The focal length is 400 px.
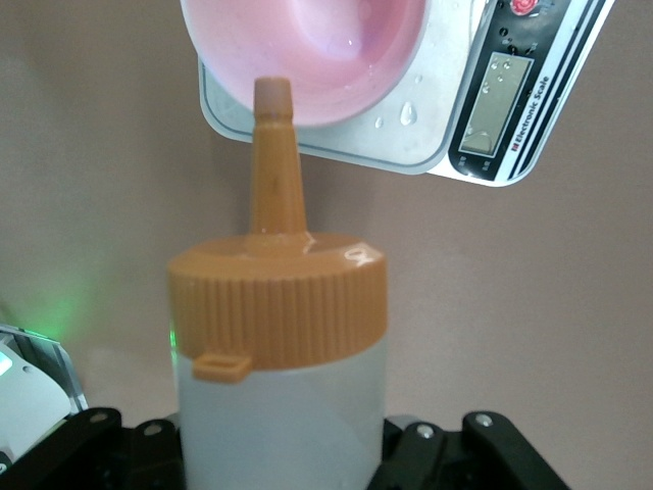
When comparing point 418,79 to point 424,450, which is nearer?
point 424,450

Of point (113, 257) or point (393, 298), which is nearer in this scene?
point (393, 298)

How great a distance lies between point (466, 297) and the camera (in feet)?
1.042

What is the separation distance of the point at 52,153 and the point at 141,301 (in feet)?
0.523

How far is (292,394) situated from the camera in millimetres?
75

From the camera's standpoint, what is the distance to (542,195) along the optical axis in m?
0.259

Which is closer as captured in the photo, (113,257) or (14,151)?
(14,151)

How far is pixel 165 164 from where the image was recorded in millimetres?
301

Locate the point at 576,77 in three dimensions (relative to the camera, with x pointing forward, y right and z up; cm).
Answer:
(21.7, 13.8, 9.4)

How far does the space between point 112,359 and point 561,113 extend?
1.689 ft

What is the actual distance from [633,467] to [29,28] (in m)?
0.640

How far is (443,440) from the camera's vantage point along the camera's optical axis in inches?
4.17

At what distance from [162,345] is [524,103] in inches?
16.23

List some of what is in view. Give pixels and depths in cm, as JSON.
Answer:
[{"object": "orange nozzle", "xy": [274, 153], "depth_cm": 9.2}, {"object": "scale platform", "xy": [408, 112], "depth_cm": 21.0}, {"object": "pink cup", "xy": [327, 51], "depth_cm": 19.3}]

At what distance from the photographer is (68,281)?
405mm

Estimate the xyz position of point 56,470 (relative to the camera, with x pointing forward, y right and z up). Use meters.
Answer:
(0.085, -0.059, -0.048)

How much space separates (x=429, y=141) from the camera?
0.217 m

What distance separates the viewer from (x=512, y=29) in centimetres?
19.3
